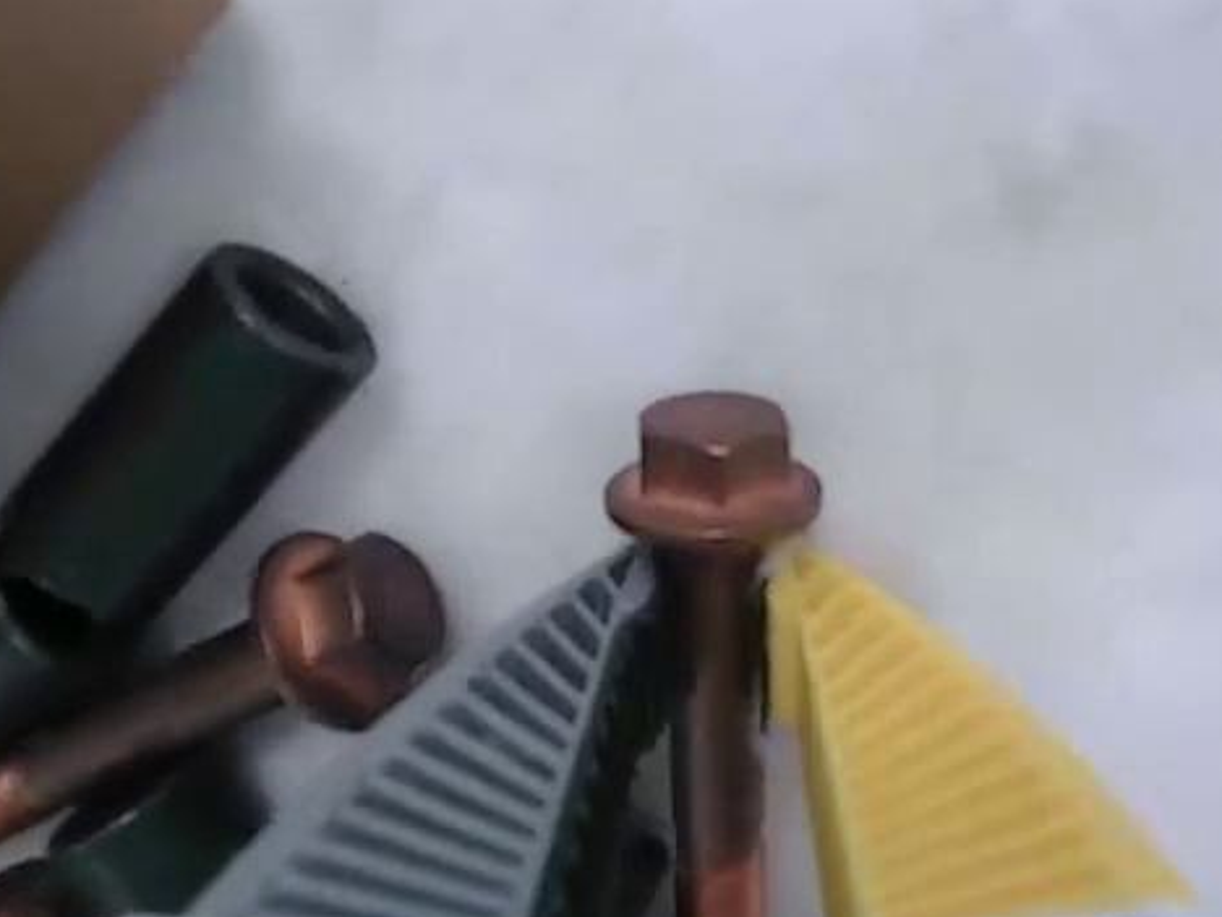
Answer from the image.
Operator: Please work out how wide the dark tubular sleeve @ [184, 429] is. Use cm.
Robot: Around 1.9 centimetres across.
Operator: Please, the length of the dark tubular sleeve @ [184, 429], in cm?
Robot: 4.1 centimetres or so.
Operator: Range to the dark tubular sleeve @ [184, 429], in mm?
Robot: Roughly 116 millimetres from the viewpoint.
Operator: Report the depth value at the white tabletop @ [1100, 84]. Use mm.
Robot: It's about 121 millimetres away.
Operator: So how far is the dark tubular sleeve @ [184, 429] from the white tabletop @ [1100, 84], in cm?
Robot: roughly 9.8 centimetres
